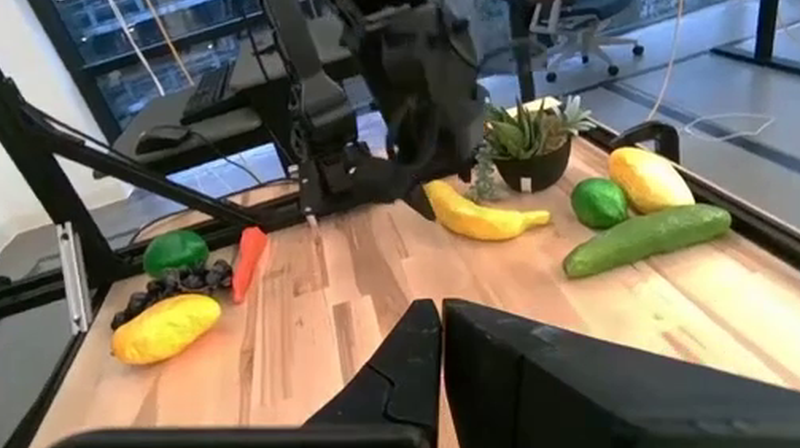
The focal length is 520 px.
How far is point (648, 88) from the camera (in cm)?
301.8
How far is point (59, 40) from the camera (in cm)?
327.2
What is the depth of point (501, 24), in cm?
345.4
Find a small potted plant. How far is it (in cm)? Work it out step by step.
Position in the image: (528, 135)
Edge pixels: (536, 111), (545, 188)
Size in pixels = √((545 - 536)² + (188 - 111)²) = 78 px
Physical size ≈ 9.7 cm
Distance = focal length × physical size / size in pixels = 520 × 9.7 / 78 = 64.7 cm
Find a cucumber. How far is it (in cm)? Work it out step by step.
Position in the image: (679, 227)
Edge pixels: (563, 261), (726, 212)
Size in pixels = √((726 - 563)² + (261 - 212)²) = 170 px
Physical size ≈ 15.9 cm
Distance = focal length × physical size / size in pixels = 520 × 15.9 / 170 = 48.6 cm
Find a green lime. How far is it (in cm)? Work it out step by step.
Position in the image: (598, 205)
Edge pixels: (571, 203), (625, 203)
Size in pixels = 625 - 571 = 54 px
Physical size ≈ 5.5 cm
Distance = focal length × physical size / size in pixels = 520 × 5.5 / 54 = 53.0 cm
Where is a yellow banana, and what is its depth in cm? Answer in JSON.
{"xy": [482, 223], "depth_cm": 58.8}
